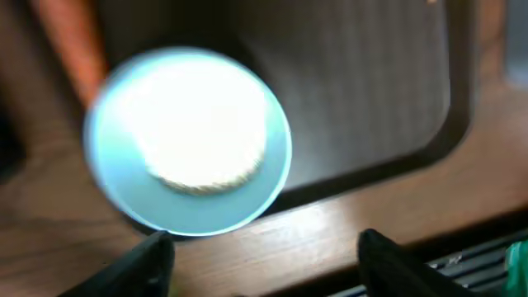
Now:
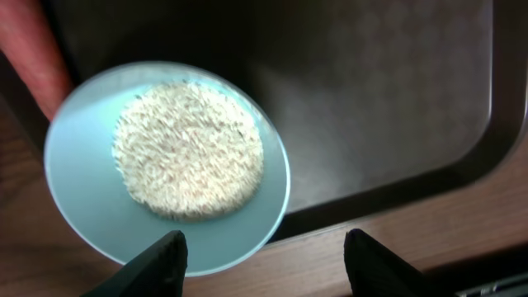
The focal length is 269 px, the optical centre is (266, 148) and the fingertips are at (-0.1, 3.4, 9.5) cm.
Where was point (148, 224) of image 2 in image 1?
[163, 196]
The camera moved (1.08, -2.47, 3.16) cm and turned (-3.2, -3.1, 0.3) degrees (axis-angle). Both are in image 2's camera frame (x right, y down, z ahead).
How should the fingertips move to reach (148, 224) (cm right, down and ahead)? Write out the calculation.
In image 1: (163, 196)
Lens distortion: small
Without the rotation = (163, 196) rotated by (3.2, 3.1, -0.3) degrees = (180, 180)
Parallax in y = 180 − 224 = -44 px
Pixels from centre = 180 − 148 = 32 px
Depth = (focal length × move down − pixels from centre × move ahead) / parallax = (269 × (-2.47) − 32 × 3.16) / (-44) = (-664.43 − 101.12) / (-44) = -765.55 / (-44) = 17.4 cm
Right of the camera = (x − centre x) × depth / focal length = (148 − 266) × 17.4 / 269 = -7.6 cm
Down from the camera = (y − centre y) × depth / focal length = (224 − 148) × 17.4 / 269 = 4.9 cm
From the fingertips = (right, down, depth) − fingertips = (-7.6, 4.9, 17.4) − (-0.1, 3.4, 9.5) = (-7.5, 1.5, 7.9) cm
Is that point where the fingertips would close? no
